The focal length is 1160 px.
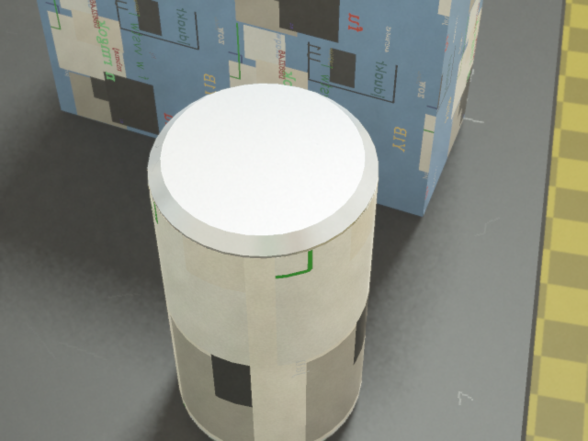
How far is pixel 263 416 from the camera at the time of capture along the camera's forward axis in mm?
378

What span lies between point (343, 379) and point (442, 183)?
130 millimetres

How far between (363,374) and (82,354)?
4.12 inches

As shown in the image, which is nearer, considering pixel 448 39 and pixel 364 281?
pixel 364 281

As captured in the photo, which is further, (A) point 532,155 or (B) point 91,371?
(A) point 532,155

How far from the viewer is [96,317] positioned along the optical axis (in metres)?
0.441

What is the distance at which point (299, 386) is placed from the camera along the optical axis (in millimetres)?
366

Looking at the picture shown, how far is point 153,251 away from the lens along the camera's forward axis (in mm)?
461

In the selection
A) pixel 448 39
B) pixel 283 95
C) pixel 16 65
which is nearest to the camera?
pixel 283 95

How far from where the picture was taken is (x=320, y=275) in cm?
32.5

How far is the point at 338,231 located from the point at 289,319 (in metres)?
0.035

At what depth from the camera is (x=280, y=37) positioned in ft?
1.396

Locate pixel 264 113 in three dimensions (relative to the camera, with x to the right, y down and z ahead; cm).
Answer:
(-0.9, -3.1, 33.9)

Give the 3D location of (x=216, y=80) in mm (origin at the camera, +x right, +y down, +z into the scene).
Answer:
(-31, -55, 456)

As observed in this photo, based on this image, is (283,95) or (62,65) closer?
(283,95)

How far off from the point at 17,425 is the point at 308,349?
12.4cm

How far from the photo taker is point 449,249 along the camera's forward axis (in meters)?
0.461

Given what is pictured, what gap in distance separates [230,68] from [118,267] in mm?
89

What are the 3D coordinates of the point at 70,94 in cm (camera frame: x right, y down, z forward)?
(-9.6, -5.4, 49.8)

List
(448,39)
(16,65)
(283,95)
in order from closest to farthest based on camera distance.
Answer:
(283,95) < (448,39) < (16,65)

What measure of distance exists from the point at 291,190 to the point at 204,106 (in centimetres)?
4.2

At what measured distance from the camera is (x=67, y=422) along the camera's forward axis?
0.413m

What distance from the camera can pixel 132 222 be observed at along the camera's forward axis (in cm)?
47.0
